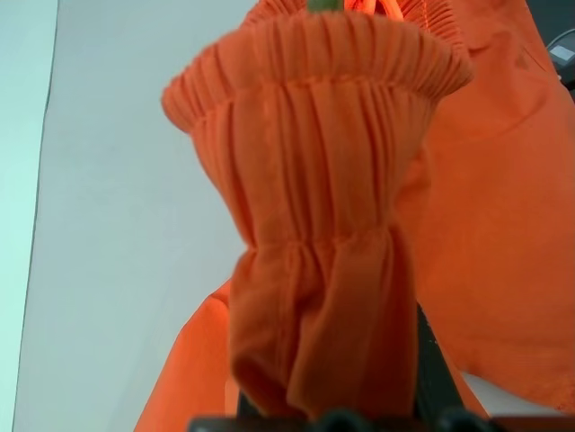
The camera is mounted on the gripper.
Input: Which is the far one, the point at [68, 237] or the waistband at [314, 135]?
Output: point at [68, 237]
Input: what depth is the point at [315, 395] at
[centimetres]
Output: 6.7
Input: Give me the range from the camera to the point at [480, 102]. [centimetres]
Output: 21.4
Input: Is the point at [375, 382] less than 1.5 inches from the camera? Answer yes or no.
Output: no
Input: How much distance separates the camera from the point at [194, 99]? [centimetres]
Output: 7.3
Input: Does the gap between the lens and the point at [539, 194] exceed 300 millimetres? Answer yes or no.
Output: no
